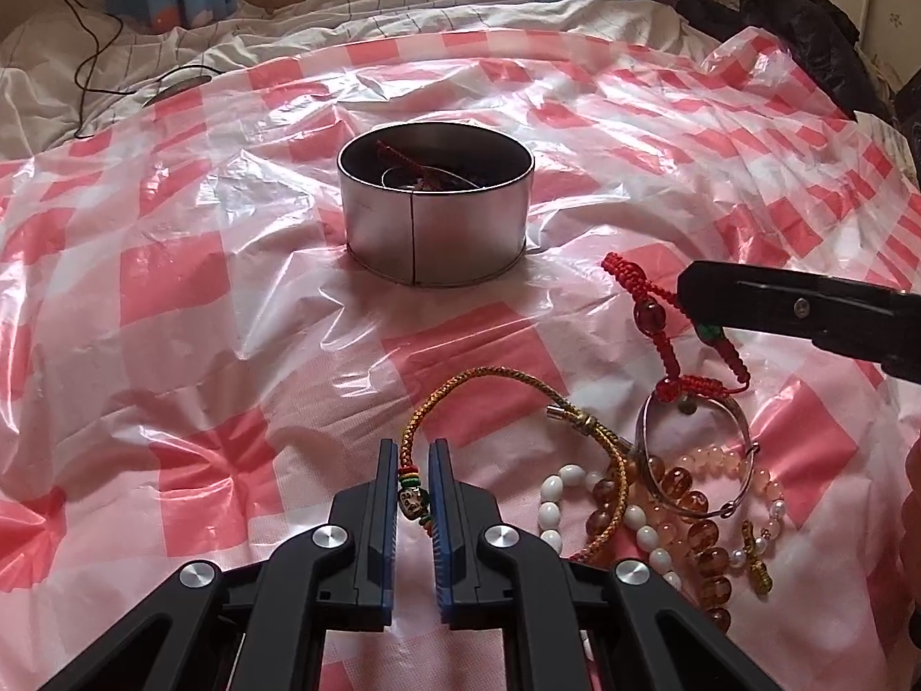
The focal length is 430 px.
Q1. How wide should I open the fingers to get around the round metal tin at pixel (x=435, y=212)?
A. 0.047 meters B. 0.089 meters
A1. B

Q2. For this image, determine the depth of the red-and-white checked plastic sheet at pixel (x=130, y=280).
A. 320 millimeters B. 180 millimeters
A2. B

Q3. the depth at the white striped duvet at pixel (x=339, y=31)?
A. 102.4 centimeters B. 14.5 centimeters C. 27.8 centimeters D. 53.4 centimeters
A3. D

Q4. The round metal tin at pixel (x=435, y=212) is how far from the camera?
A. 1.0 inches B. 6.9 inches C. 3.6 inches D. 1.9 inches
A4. B

